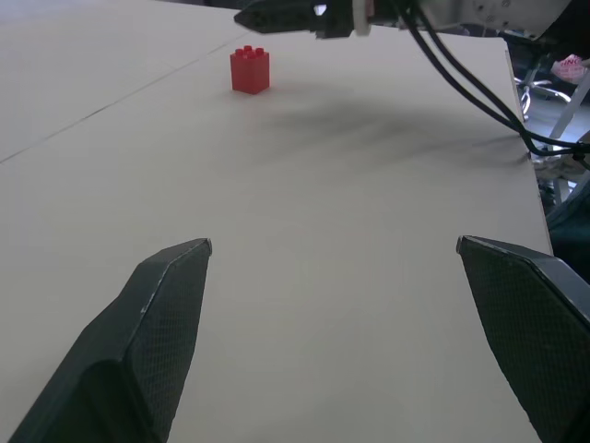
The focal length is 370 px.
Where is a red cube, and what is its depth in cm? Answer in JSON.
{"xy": [251, 64], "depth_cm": 37.2}
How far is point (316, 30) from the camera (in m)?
0.32
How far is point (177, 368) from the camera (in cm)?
7.3
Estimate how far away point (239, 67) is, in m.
0.38
